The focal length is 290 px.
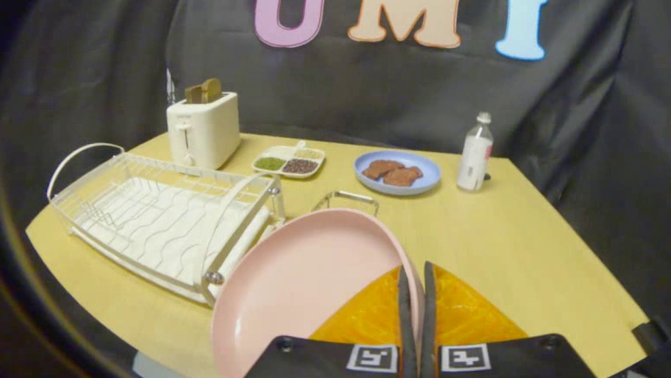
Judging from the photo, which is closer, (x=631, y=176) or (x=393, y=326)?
(x=393, y=326)

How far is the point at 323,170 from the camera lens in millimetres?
661

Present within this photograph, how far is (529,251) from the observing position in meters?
0.387

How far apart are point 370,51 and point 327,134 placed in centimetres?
33.7

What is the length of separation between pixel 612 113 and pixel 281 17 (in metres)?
1.166

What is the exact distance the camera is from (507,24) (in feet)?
1.940

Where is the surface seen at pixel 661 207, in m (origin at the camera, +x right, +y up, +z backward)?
(0.856, -0.106, -0.385)

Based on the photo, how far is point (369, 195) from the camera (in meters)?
0.574

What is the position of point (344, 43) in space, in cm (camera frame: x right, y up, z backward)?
(0.0, 49.7, -76.4)

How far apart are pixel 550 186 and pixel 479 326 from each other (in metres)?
0.971

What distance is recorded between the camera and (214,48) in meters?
0.870

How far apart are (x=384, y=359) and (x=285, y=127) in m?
0.966

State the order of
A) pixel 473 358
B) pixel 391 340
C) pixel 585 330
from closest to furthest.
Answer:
pixel 473 358 → pixel 391 340 → pixel 585 330

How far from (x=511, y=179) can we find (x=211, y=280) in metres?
0.661

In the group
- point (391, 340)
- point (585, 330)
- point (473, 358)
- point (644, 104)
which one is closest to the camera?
point (473, 358)

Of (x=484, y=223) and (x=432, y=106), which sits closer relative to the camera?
(x=484, y=223)

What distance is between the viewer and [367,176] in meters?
0.614

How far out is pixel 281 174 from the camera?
0.621 meters

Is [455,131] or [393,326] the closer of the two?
[393,326]

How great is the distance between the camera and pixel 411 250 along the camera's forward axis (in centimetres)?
42.7

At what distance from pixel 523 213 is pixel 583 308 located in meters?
0.271

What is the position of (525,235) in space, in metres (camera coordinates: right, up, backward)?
(0.330, -0.107, -0.423)

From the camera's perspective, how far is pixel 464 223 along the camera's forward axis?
0.477 meters
